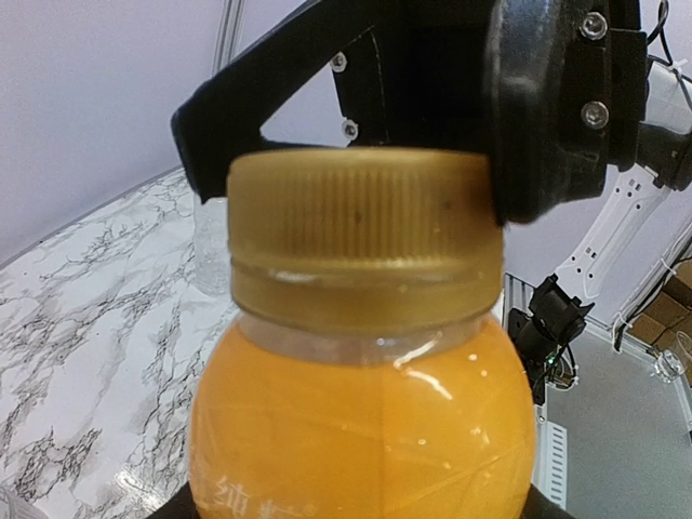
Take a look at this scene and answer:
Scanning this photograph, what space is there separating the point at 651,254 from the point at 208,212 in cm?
78.0

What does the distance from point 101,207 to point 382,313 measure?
668 mm

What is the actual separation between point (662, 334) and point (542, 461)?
2.084 m

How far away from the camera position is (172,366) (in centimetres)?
36.7

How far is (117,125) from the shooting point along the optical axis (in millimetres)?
521

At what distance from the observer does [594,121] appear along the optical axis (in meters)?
0.066

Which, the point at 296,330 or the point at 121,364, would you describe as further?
the point at 121,364

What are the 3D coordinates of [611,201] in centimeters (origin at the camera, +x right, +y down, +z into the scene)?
(32.8, -8.3, 37.9)

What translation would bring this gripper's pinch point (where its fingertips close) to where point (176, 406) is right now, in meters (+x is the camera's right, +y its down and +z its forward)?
(-0.185, 0.092, 0.240)

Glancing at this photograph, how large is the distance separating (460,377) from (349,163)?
42 mm

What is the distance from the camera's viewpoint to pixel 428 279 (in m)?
0.058

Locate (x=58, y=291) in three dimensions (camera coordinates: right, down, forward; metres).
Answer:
(-0.397, 0.033, 0.383)

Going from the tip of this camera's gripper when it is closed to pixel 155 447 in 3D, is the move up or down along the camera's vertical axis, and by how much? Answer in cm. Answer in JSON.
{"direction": "down", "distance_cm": 12.3}

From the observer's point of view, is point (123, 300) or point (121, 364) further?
point (123, 300)

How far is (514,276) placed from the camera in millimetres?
719

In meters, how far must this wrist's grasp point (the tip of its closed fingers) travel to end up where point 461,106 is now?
0.106

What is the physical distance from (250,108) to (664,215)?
764 mm

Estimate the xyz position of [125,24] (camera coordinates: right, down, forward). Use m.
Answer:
(-0.368, -0.393, 0.422)

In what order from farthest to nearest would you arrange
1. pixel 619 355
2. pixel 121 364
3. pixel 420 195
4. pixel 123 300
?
pixel 619 355
pixel 123 300
pixel 121 364
pixel 420 195

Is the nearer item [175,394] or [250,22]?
[175,394]

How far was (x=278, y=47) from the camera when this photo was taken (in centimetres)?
6.4

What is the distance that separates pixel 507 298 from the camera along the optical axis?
0.653m

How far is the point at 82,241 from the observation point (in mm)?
463

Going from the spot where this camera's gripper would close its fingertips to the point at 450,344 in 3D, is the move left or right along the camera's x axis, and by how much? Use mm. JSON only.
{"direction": "right", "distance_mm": 17}

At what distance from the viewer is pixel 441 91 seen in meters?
0.099

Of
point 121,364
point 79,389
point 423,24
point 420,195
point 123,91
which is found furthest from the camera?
point 123,91

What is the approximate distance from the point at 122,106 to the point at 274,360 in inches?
26.11
